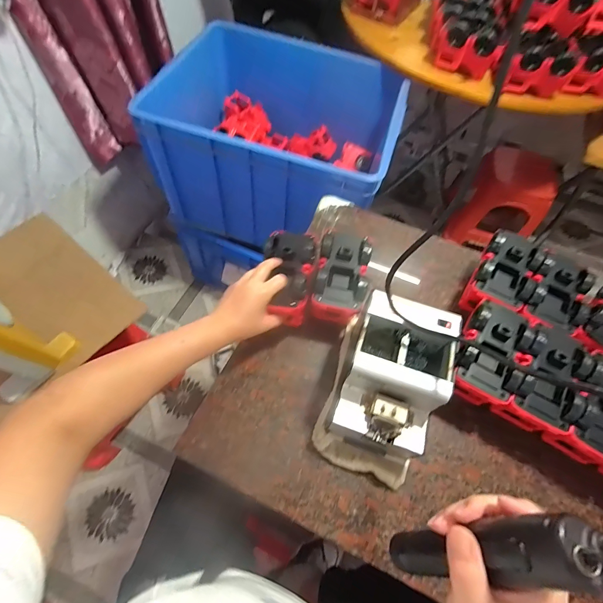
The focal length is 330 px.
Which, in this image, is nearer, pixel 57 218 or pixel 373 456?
pixel 373 456

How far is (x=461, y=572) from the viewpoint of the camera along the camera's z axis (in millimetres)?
215

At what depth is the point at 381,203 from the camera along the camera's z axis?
67.53 inches

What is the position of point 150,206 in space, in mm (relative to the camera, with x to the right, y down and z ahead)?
(-629, -395, 1392)

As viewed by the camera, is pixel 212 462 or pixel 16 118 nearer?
pixel 212 462

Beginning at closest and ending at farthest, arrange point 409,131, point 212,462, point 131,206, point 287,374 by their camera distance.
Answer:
1. point 212,462
2. point 287,374
3. point 131,206
4. point 409,131

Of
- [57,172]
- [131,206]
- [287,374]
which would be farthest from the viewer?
[131,206]

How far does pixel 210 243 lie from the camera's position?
1.149m

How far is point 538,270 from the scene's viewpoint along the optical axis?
569 mm

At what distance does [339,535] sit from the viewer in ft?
1.473

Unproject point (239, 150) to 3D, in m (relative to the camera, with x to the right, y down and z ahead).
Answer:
(-0.141, -0.345, 0.762)

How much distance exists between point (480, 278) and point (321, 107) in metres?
0.872

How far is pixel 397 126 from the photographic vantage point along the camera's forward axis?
2.662ft

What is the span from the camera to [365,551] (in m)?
0.443

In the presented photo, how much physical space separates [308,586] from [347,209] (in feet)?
2.577

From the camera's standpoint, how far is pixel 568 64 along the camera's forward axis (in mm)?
782

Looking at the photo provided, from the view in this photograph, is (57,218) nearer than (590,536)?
No

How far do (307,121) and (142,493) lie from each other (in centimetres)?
134.3

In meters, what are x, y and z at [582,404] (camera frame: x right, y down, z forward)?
(0.375, 0.137, 0.446)

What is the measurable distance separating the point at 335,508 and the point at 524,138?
221.3 cm

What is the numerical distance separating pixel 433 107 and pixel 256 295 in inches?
61.37

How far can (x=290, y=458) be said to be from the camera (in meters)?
0.490

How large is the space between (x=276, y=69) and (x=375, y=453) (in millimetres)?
1151
